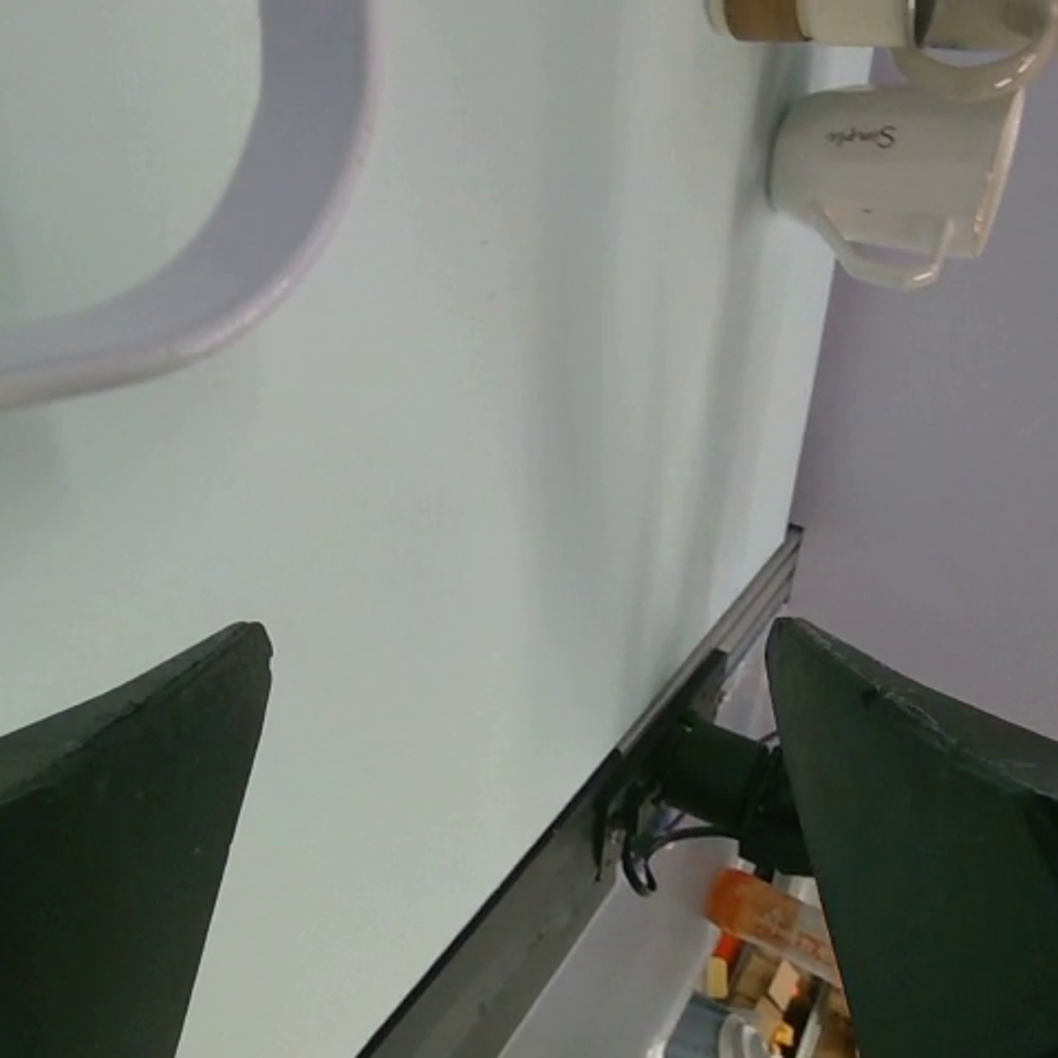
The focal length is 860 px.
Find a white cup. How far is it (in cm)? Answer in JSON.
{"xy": [893, 166], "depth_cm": 43.2}
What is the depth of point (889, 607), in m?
0.798
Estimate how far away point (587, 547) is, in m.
0.394
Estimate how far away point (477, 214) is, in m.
0.255
